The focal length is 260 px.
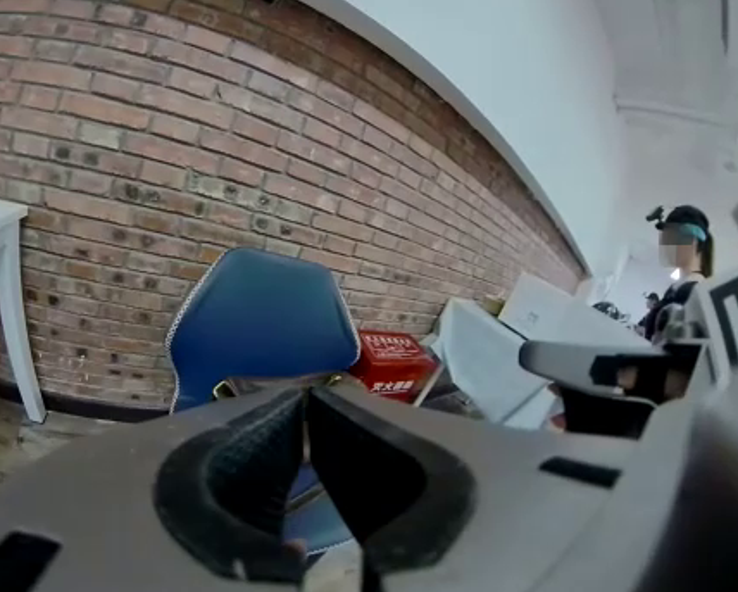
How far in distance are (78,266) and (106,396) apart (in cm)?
49.2

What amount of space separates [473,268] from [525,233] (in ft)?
1.779

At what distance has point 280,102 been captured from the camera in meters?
0.509

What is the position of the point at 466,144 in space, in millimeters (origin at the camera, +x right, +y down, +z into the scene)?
(413, -580, 934)

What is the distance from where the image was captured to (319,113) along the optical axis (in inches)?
22.79

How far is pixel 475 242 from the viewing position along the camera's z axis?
1.250 meters

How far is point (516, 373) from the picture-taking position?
3.438 feet

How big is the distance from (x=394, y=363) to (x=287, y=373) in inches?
18.06

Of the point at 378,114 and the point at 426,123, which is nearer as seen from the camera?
the point at 378,114

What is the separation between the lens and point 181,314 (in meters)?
0.410

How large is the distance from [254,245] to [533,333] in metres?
1.179

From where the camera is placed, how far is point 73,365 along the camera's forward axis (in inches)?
18.74

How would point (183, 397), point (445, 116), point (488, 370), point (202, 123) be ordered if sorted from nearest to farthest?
point (202, 123) < point (183, 397) < point (445, 116) < point (488, 370)

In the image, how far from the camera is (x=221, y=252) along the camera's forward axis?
0.609 metres

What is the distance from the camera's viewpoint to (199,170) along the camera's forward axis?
0.479 meters

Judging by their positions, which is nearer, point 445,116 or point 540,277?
point 445,116

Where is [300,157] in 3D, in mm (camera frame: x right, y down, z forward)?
(-169, -367, 610)

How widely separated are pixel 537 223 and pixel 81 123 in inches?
86.24

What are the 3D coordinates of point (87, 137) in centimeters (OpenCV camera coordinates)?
(-60.1, -33.6, 28.5)

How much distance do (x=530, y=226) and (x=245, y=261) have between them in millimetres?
1699

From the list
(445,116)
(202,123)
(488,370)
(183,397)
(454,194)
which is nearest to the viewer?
(202,123)

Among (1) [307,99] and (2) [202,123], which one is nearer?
(2) [202,123]

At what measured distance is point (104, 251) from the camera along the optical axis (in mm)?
422
